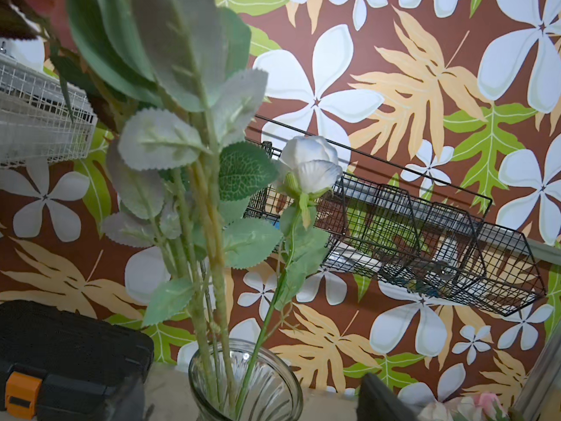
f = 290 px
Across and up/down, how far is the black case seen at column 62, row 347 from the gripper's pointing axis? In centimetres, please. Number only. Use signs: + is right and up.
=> [-26.6, -23.7]
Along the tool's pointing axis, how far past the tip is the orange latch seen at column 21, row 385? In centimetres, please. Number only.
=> 17.2
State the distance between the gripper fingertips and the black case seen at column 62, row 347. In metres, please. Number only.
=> 0.424
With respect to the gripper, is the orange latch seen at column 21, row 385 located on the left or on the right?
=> left
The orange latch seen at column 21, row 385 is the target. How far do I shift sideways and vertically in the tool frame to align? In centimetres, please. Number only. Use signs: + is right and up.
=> [-28.1, -23.4]
